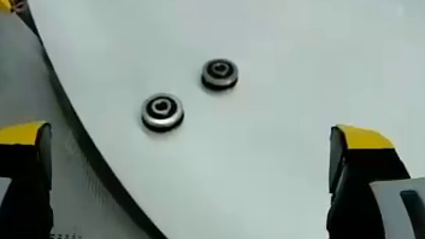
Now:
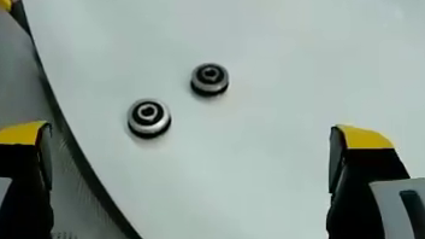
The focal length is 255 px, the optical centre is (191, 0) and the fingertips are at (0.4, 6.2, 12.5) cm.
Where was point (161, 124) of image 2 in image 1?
[175, 119]
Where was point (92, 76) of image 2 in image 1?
[102, 74]
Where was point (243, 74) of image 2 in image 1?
[251, 69]
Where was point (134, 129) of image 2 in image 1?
[148, 124]
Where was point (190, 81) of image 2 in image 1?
[201, 76]
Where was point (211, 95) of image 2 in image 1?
[221, 90]
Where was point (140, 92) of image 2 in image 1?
[152, 87]
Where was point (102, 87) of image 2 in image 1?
[112, 85]
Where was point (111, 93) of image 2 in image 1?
[122, 90]
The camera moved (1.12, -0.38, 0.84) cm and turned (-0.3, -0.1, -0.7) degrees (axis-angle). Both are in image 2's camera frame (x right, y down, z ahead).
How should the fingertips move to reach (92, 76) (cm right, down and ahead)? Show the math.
Same point in image 1: (102, 74)
Lens distortion: too large to triangulate
Estimated depth ≈ 29.4 cm
Right of the camera ≈ -12.5 cm
Down from the camera ≈ 9.6 cm
Offset = (right, down, depth) - fingertips = (-12.5, 9.6, 29.4) - (0.4, 6.2, 12.5) = (-12.9, 3.4, 16.9) cm
If I closed now, would that point be between the fingertips? no
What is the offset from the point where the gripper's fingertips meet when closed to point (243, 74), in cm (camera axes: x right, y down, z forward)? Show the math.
Same point in image 1: (251, 69)
Lens distortion: small
Without the rotation = (251, 69) rotated by (0.3, 0.1, 0.7) degrees = (251, 68)
Shift in x = 251 - 243 = 8 px, too small to triangulate
Estimated depth ≈ 30.2 cm
Right of the camera ≈ 6.5 cm
Down from the camera ≈ 9.1 cm
Offset = (right, down, depth) - fingertips = (6.5, 9.1, 30.2) - (0.4, 6.2, 12.5) = (6.1, 2.9, 17.7) cm
If I closed now, would that point be between the fingertips? no
